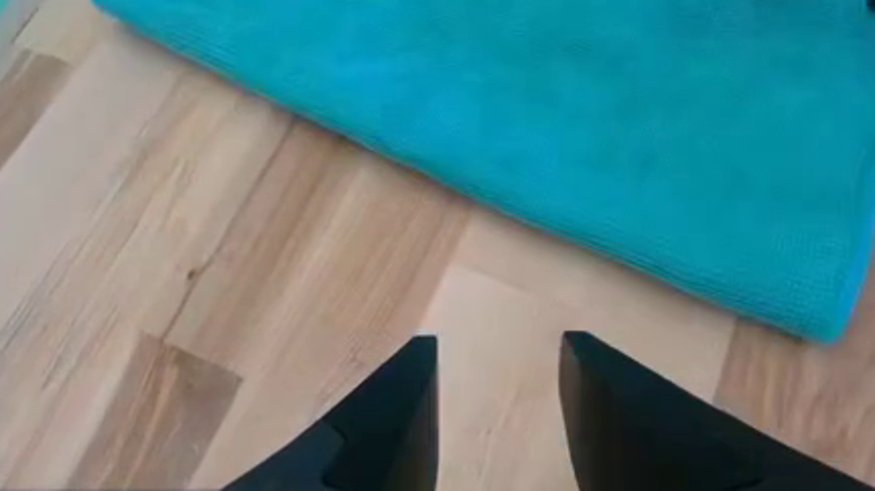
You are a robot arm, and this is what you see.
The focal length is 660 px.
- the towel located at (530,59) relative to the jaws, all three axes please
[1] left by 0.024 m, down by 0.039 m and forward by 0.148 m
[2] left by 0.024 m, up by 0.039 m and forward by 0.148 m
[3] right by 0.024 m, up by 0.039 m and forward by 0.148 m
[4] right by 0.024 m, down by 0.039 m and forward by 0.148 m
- [3]
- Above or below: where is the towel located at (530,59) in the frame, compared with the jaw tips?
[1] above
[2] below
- [1]
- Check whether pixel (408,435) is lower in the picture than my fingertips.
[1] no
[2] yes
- [2]
